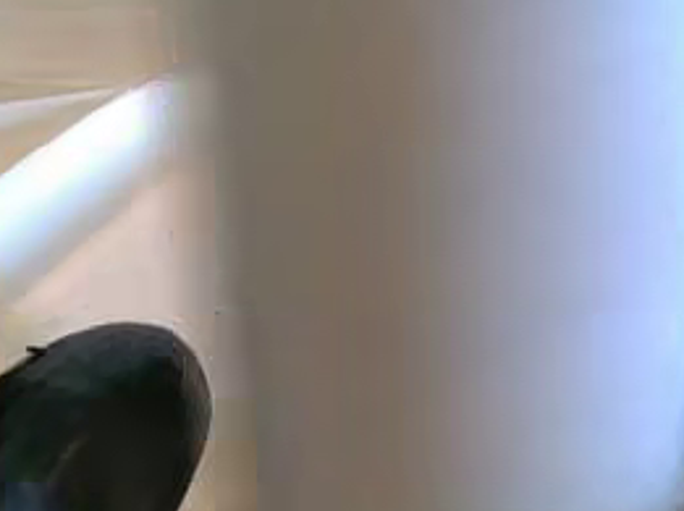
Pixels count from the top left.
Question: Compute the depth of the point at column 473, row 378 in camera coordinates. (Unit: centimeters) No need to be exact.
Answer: about 7 cm

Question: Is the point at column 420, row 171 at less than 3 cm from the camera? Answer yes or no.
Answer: no

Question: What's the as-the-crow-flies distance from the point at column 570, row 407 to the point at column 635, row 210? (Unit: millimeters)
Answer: about 15 mm

